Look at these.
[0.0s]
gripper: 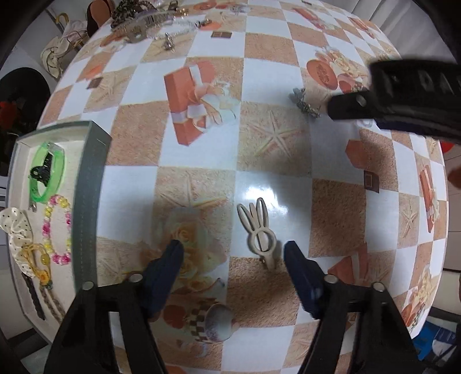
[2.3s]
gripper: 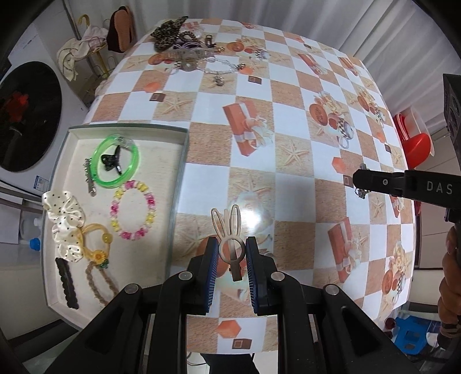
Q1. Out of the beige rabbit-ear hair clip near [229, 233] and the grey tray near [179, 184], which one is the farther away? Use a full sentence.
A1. Of the beige rabbit-ear hair clip near [229, 233] and the grey tray near [179, 184], the camera is farther from the grey tray.

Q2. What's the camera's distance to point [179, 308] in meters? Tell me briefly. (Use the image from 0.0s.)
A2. Point [179, 308] has a depth from the camera of 0.123 m.

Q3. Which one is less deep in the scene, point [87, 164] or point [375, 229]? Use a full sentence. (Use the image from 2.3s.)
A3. Between point [375, 229] and point [87, 164], the nearer to the camera turns out to be point [87, 164].

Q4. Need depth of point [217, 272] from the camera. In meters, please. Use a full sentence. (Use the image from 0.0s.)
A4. Seen from the camera, point [217, 272] lies at a depth of 0.128 m.

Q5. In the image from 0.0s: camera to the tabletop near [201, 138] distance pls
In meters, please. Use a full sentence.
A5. Relative to the camera, the tabletop near [201, 138] sits at a depth of 0.139 m.

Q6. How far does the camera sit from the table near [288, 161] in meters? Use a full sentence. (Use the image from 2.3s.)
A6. In camera coordinates, the table near [288, 161] has a depth of 0.247 m.

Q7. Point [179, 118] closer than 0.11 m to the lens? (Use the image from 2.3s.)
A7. no

